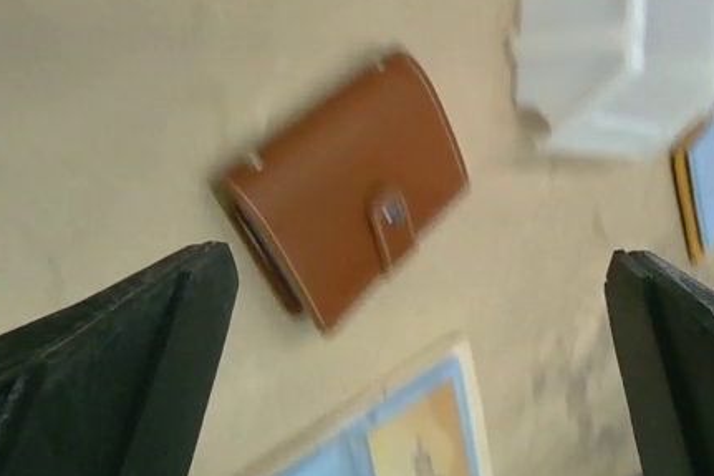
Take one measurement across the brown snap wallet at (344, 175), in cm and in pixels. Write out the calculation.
True span ≈ 7.6 cm
Edges: (302, 117), (404, 257)
Span in pixels = √((404 − 302)² + (257 − 117)²) = 173 px
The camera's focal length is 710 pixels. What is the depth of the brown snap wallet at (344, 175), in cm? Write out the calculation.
Depth = focal length × true span ÷ span in pixels = 710 × 7.6 ÷ 173 = 31.2 cm
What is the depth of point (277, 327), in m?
0.29
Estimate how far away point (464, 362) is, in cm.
37.5
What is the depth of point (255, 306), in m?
0.28
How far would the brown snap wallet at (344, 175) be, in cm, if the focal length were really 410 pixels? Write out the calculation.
Depth = focal length × true span ÷ span in pixels = 410 × 7.6 ÷ 173 = 18.0 cm
